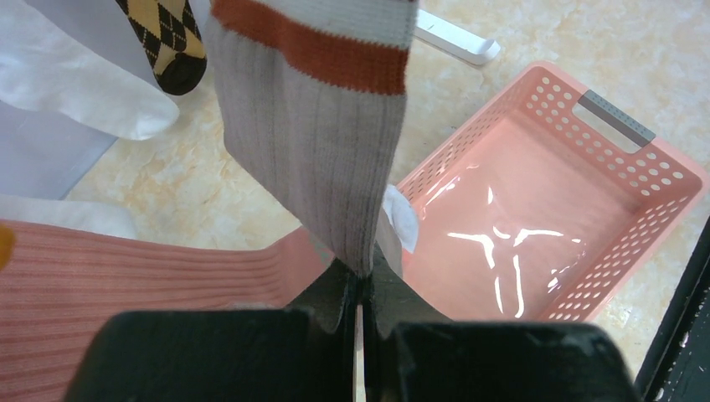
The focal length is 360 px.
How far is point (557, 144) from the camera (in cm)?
45.1
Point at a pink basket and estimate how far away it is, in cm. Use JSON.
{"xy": [548, 209], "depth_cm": 42.7}
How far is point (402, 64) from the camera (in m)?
0.07
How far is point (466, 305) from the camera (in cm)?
40.2
